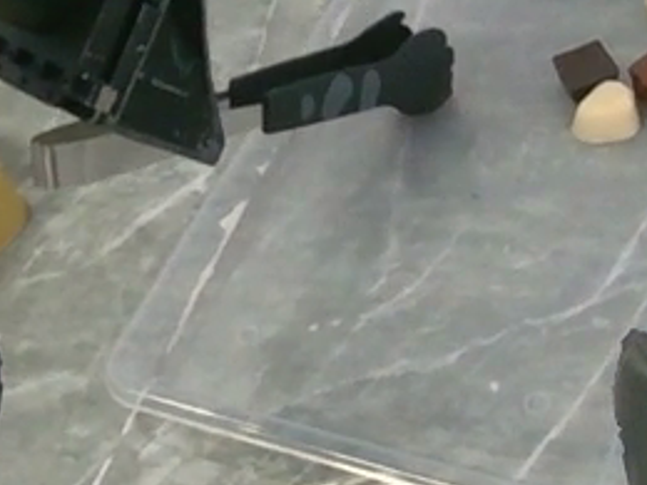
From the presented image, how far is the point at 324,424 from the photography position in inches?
18.63

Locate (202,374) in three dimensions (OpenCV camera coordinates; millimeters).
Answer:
(-56, 62, 510)

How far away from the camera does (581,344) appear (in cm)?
46.3

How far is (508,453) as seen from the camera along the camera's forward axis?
0.44 meters

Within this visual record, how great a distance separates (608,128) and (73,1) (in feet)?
0.89

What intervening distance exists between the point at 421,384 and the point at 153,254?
0.17 m

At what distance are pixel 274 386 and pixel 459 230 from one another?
116 millimetres

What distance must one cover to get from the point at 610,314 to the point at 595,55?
148 mm

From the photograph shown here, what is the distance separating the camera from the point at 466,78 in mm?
588

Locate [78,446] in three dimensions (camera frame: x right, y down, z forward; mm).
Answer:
(-113, 94, 503)

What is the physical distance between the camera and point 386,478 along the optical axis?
1.466 feet

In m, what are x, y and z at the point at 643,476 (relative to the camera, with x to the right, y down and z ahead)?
(0.040, 0.030, 0.136)

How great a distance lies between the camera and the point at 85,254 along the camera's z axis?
585mm

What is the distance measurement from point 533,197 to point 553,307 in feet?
0.22

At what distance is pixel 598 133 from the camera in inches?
20.82

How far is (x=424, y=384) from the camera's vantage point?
0.47 meters

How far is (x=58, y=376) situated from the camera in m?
0.53
